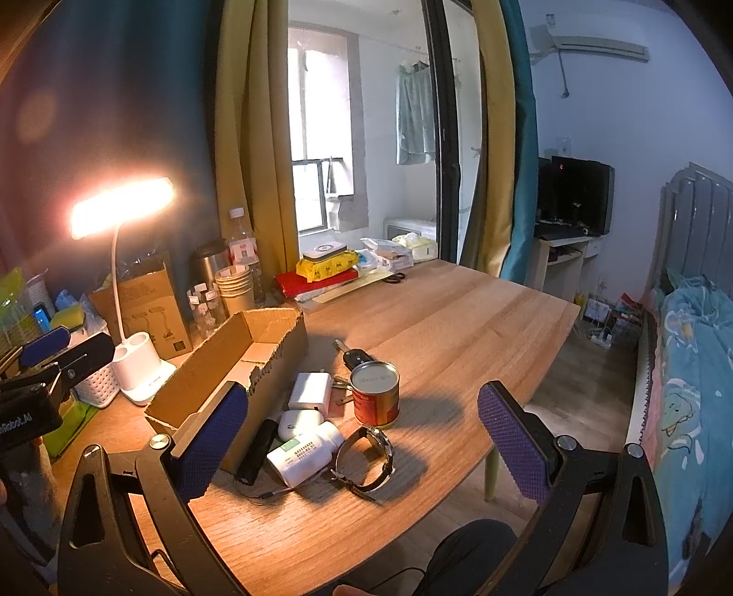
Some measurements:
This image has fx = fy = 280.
* **the wooden table near [458, 321] z distance from camera:** 50.3 cm
* **pixel [354, 378] z distance from camera:** 30.4 cm
* **pixel [486, 482] z distance from camera:** 70.3 cm
